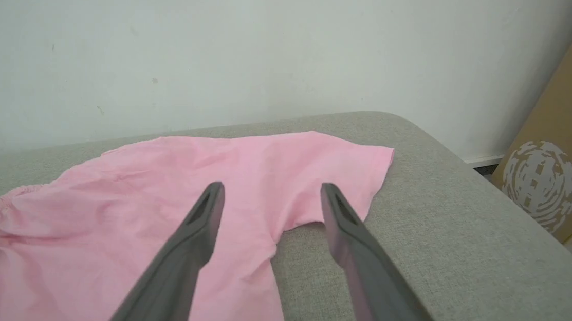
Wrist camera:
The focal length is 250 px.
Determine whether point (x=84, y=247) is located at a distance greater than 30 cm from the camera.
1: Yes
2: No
2

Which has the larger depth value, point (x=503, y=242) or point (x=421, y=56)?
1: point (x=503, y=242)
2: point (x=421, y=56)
2

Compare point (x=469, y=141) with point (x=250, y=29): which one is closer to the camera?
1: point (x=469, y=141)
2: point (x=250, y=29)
2

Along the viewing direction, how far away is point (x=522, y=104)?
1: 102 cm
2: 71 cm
2

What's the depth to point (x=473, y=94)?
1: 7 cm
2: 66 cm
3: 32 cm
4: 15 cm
2

